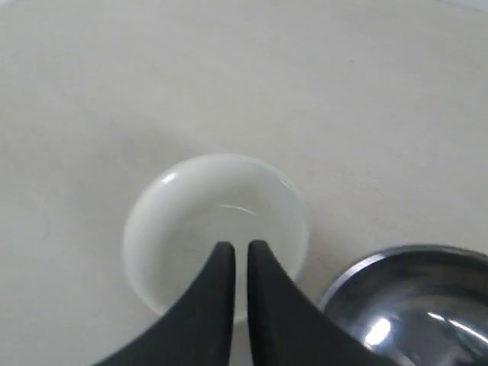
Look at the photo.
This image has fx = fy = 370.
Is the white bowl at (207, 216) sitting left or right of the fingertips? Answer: left
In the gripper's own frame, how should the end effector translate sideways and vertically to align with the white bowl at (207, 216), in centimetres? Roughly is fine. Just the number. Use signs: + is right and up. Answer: [-3, -8]
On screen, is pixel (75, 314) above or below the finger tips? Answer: below
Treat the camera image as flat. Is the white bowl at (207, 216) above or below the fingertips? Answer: above
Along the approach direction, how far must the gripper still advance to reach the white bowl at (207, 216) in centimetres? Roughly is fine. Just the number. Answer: 18
